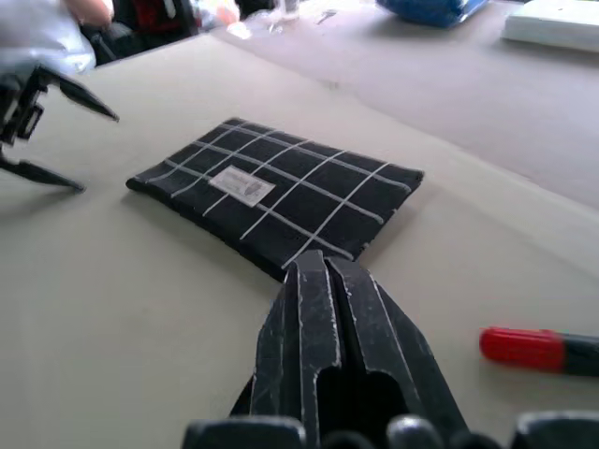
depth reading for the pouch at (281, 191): 259 millimeters
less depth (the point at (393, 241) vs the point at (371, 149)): The point at (393, 241)
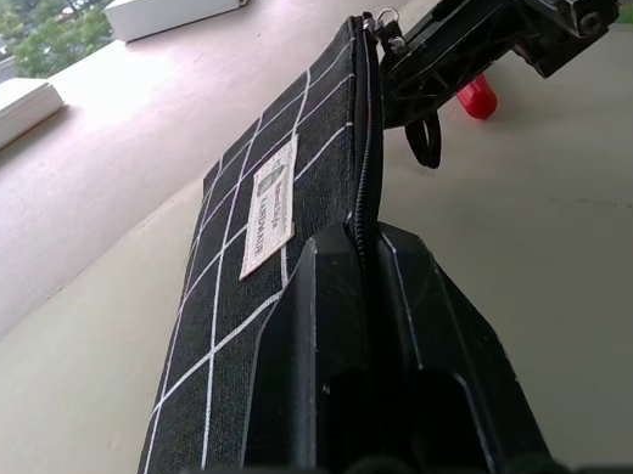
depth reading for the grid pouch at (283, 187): 155 millimeters
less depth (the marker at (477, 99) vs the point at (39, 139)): The marker at (477, 99)
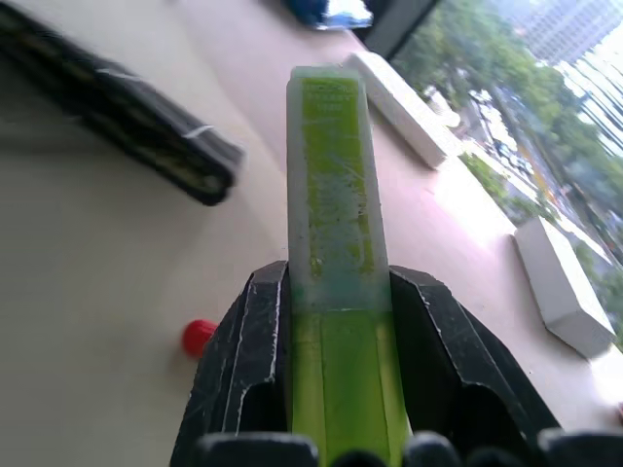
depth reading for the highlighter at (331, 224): 94 millimeters
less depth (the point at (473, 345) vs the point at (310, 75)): The point at (473, 345)
